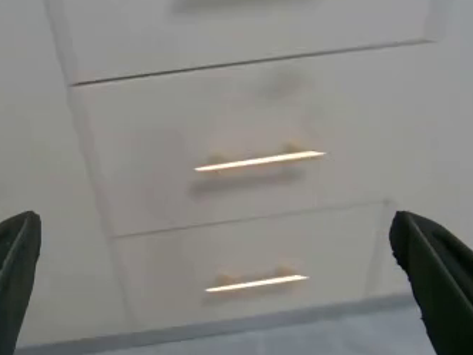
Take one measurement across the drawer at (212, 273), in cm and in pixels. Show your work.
True span ≈ 39.0 cm
Edge pixels: (126, 285), (373, 251)
Span in pixels = √((373 − 126)² + (285 − 251)²) = 249 px
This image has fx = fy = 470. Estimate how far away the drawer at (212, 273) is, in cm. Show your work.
Depth = focal length × true span ÷ span in pixels = 470 × 39.0 ÷ 249 = 73.6 cm
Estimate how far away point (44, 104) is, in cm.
50.6
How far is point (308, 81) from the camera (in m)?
0.524
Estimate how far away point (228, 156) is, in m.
0.578
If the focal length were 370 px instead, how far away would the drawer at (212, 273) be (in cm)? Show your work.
Depth = focal length × true span ÷ span in pixels = 370 × 39.0 ÷ 249 = 58.0 cm
